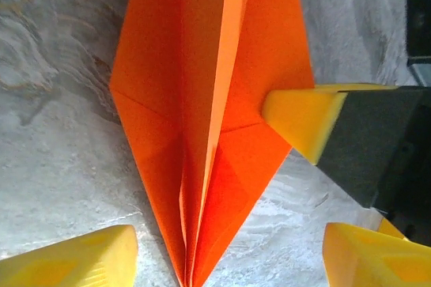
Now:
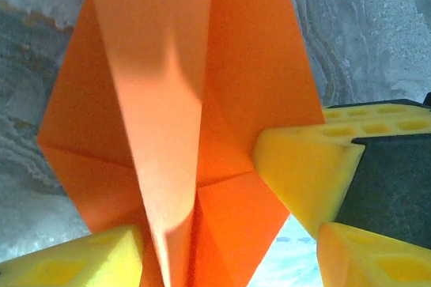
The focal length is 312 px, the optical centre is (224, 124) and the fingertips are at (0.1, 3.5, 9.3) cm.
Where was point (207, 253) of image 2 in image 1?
[225, 179]
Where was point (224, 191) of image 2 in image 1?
[239, 137]
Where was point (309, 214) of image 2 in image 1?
[305, 145]
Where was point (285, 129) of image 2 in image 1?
[286, 90]
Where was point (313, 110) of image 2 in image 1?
[307, 78]
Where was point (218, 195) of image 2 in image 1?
[235, 139]
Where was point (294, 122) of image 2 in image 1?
[293, 86]
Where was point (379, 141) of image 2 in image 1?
[356, 92]
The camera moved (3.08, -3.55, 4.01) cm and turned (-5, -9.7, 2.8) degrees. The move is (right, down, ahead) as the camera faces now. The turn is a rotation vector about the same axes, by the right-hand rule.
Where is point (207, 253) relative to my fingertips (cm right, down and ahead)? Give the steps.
Same point in image 1: (225, 179)
Lens distortion: small
With the camera's turn undone = (225, 179) rotated by (5, 9.7, -2.8) degrees = (280, 150)
Shift in y = 150 - 253 = -103 px
Pixels from centre = 150 - 124 = 26 px
Depth = (focal length · move down - pixels from centre · move ahead) / shift = (312 · (-3.55) - 26 · 4.01) / (-103) = (-1107.6 - 104.26) / (-103) = -1211.86 / (-103) = 11.8 cm
Right of the camera = (x - centre x) · depth / focal length = (207 - 224) · 11.8 / 312 = -0.6 cm
Down from the camera = (y - centre y) · depth / focal length = (253 - 124) · 11.8 / 312 = 4.9 cm
From the fingertips = (right, down, depth) - fingertips = (-0.6, 4.9, 11.8) - (0.1, 3.5, 9.3) = (-0.7, 1.4, 2.5) cm
Between the fingers? no
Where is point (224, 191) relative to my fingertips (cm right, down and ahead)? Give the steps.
Same point in image 1: (239, 137)
Lens distortion: small
With the camera's turn undone = (239, 137) rotated by (5, 9.7, -2.8) degrees = (293, 108)
Shift in y = 108 - 191 = -83 px
Pixels from centre = 108 - 124 = -16 px
Depth = (focal length · move down - pixels from centre · move ahead) / shift = (312 · (-3.55) - (-16) · 4.01) / (-83) = (-1107.6 - (-64.16)) / (-83) = -1043.44 / (-83) = 12.6 cm
Right of the camera = (x - centre x) · depth / focal length = (224 - 224) · 12.6 / 312 = 0.0 cm
Down from the camera = (y - centre y) · depth / focal length = (191 - 124) · 12.6 / 312 = 2.7 cm
From the fingertips = (right, down, depth) - fingertips = (0.0, 2.7, 12.6) - (0.1, 3.5, 9.3) = (-0.1, -0.8, 3.3) cm
Between the fingers? no
